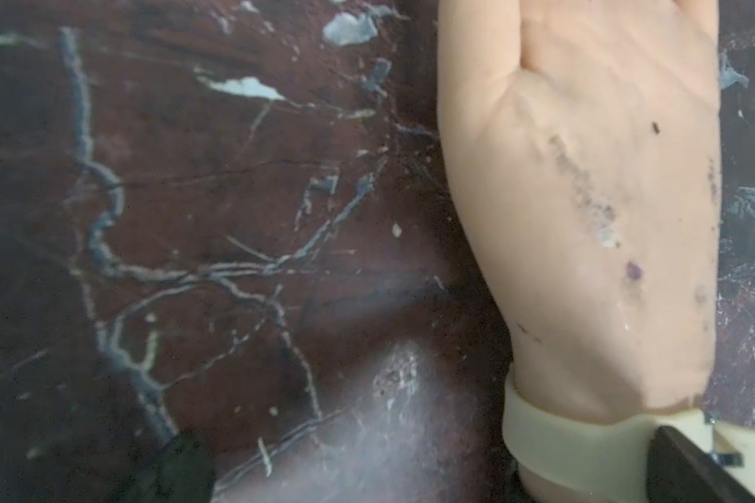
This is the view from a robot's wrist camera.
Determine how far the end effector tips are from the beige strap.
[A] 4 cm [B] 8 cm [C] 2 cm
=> [A]
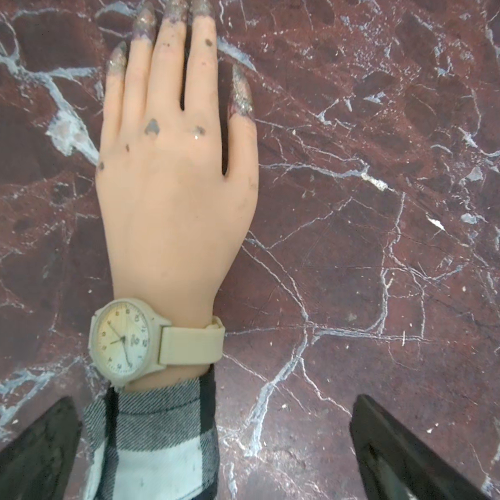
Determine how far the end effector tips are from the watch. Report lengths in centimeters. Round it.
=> 4 cm
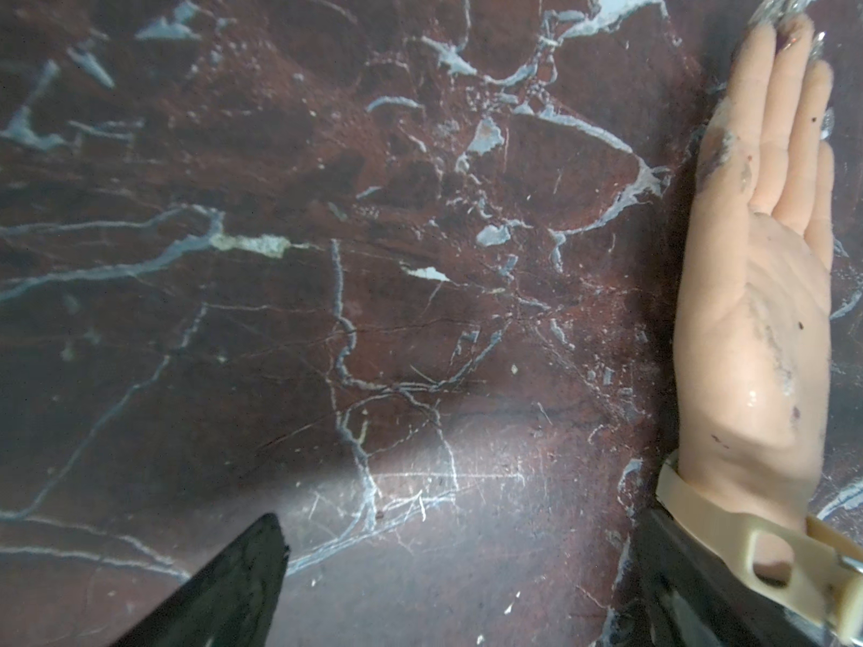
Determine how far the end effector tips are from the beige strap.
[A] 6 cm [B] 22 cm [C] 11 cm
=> [C]
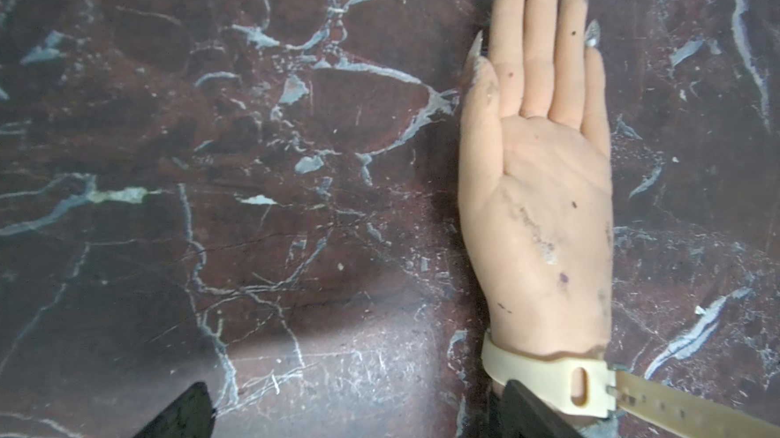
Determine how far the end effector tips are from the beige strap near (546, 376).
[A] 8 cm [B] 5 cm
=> [A]
